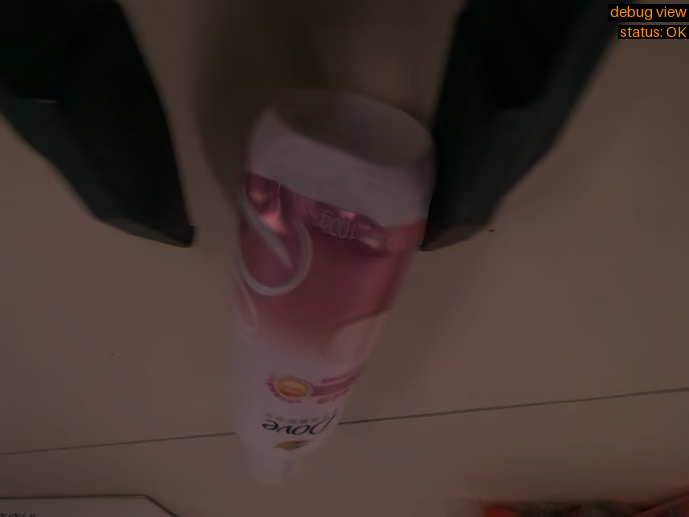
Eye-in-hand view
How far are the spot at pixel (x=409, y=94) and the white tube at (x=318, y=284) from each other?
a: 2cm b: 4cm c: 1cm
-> b
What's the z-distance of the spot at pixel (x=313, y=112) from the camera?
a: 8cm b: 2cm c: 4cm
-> a
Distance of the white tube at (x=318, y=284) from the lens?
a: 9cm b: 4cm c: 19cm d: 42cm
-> a
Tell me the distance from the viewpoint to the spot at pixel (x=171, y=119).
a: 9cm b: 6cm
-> a
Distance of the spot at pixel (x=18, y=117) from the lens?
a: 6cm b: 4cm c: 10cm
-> a
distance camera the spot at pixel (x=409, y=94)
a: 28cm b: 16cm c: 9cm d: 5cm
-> c
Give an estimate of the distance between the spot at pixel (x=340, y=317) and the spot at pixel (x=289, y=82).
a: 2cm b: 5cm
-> b
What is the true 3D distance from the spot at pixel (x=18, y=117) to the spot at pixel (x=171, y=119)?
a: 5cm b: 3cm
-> b
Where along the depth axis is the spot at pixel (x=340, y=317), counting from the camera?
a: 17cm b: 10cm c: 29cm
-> b
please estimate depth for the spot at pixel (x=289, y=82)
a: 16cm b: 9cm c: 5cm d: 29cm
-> b
